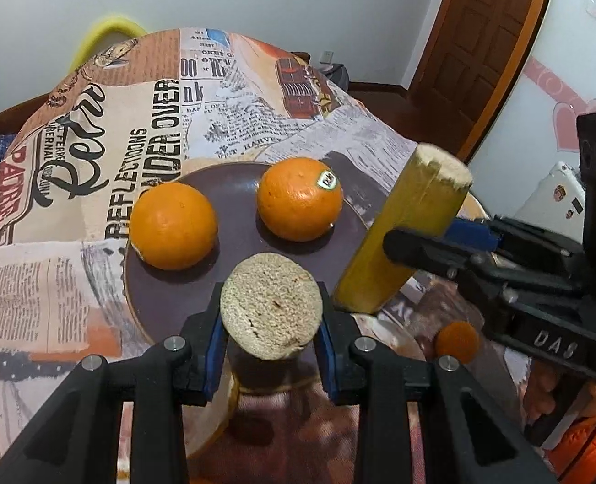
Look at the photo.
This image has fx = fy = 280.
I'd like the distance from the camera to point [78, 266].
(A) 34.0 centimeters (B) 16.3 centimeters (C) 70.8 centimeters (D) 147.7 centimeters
B
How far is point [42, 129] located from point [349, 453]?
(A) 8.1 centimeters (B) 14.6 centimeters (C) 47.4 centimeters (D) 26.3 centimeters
C
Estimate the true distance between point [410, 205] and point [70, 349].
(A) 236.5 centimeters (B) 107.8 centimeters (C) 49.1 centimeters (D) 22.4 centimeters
D
